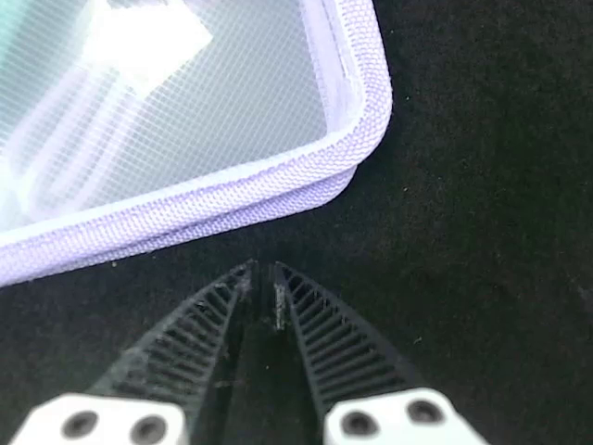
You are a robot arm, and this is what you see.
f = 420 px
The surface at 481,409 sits 15 cm from the camera.
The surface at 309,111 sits 15 cm from the camera.
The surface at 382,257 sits 15 cm from the camera.
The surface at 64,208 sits 14 cm from the camera.
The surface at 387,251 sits 15 cm from the camera.
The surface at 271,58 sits 15 cm from the camera.
